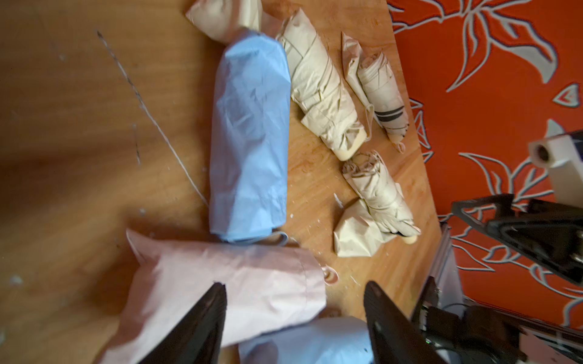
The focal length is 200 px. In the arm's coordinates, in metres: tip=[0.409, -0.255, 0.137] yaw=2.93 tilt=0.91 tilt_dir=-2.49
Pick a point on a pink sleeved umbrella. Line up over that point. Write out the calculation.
Pink sleeved umbrella: pixel (252, 283)
Going straight down, the gripper lands at: (228, 262)
Offset right in the picture: about 0.019 m
Offset up in the picture: about -0.017 m
Picture right, in the arm's axes = (cos(yaw), sin(yaw)) = (cos(2.93), sin(2.93)) = (-0.978, 0.210)
Picture up, in the arm's axes = (-sin(yaw), cos(yaw)) = (-0.210, -0.978)
Move = offset right * picture right + offset up * picture up = 0.019 * (-0.978, 0.210) + (-0.017) * (-0.210, -0.978) = (-0.015, 0.021) m
New position = tip + move = (0.409, -0.255) + (-0.015, 0.021) = (0.394, -0.234) m
Distance to move = sqrt((-0.015)^2 + 0.021^2) = 0.026 m
Lined up already (within 0.02 m)? 0.026 >= 0.02, so no
